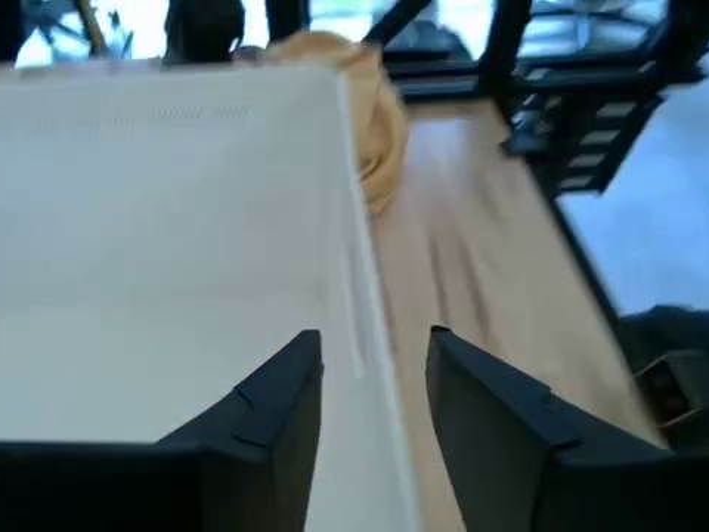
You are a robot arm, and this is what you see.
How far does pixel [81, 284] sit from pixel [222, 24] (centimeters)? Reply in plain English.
Pixel [222, 24] and pixel [81, 284] are 33 cm apart.
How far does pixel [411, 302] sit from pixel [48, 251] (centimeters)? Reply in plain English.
Pixel [48, 251] and pixel [411, 302] are 30 cm apart.
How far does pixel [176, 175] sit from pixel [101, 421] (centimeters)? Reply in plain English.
Pixel [101, 421] and pixel [176, 175] are 18 cm apart.
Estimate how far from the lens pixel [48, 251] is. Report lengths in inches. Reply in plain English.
Pixel [48, 251] appears at a camera distance of 13 in.
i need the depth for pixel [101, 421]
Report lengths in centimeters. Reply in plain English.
From where the picture was taken, pixel [101, 421] is about 32 cm away.
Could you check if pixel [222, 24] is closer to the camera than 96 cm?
yes
